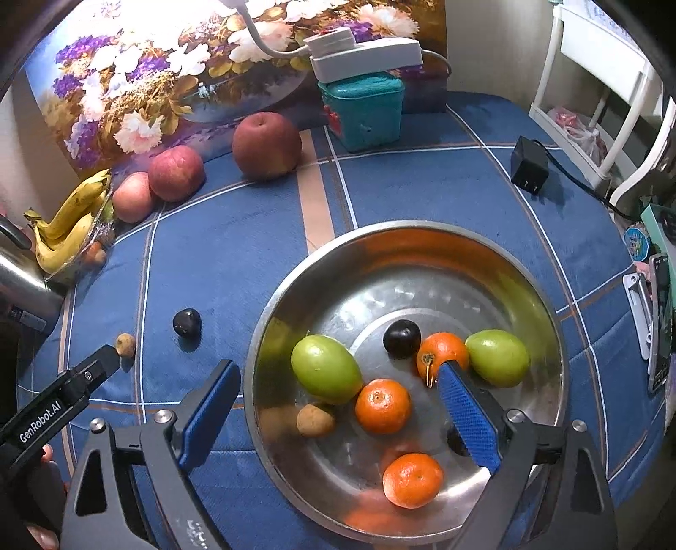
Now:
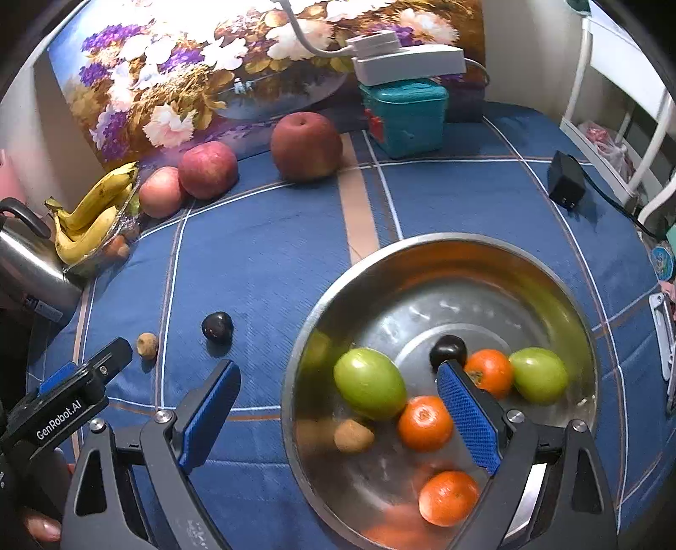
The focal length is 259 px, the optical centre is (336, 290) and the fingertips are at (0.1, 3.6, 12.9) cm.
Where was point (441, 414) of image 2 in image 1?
[395, 396]
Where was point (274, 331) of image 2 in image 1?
[239, 323]
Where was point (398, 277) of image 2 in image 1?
[352, 266]
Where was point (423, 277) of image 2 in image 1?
[378, 264]
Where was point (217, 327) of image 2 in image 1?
[186, 323]
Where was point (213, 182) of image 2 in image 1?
[180, 185]
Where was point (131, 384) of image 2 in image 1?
[113, 384]
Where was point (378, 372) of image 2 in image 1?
[330, 357]
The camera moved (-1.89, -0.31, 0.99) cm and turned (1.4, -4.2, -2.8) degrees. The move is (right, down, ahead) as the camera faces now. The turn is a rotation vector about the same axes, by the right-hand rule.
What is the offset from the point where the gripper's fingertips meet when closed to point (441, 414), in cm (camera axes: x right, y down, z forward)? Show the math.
Same point in image 1: (395, 396)
Lens distortion: too large to triangulate
Depth ≈ 13.2 cm
Right of the camera ≈ 6.2 cm
Down from the camera ≈ 7.3 cm
Offset = (right, down, depth) − fingertips = (6.2, 7.3, 13.2) − (0.1, 3.6, 12.9) = (6.1, 3.7, 0.3) cm
Between the fingers? no
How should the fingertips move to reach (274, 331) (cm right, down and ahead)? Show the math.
Same point in image 1: (239, 323)
Lens distortion: too large to triangulate
Depth ≈ 20.3 cm
Right of the camera = (x − centre x) × depth ÷ focal length = (274 − 336) × 20.3 ÷ 259 = -4.9 cm
Down from the camera = (y − centre y) × depth ÷ focal length = (331 − 290) × 20.3 ÷ 259 = 3.2 cm
Offset = (right, down, depth) − fingertips = (-4.9, 3.2, 20.3) − (0.1, 3.6, 12.9) = (-5.0, -0.4, 7.4) cm
Between the fingers? no
